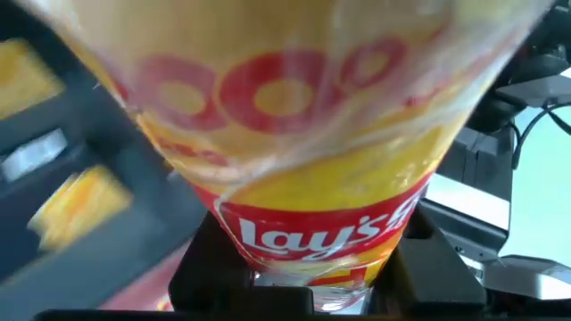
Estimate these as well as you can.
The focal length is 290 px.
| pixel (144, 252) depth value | 0.26 metres |
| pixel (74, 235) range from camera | 0.26 metres |
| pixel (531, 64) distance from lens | 0.38 metres |
